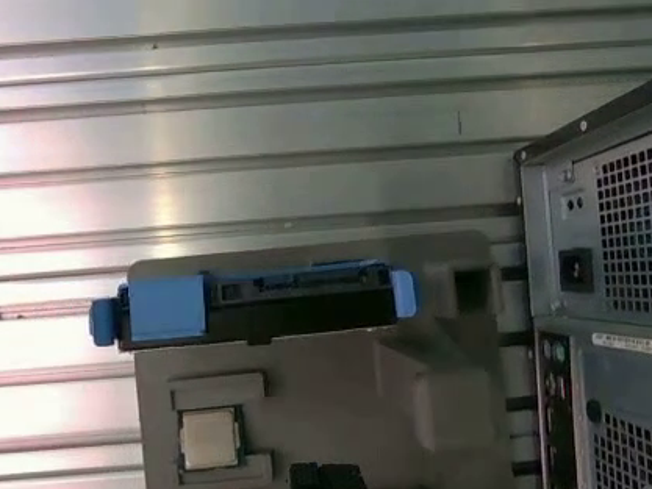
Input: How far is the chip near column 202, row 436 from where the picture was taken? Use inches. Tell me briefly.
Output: It's roughly 13.8in from the lens.
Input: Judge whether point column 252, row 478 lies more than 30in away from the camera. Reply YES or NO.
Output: NO
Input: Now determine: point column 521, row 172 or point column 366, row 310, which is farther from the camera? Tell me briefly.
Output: Point column 521, row 172 is the farther one.
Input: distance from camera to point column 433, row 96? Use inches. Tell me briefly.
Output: It's roughly 15.5in from the lens.
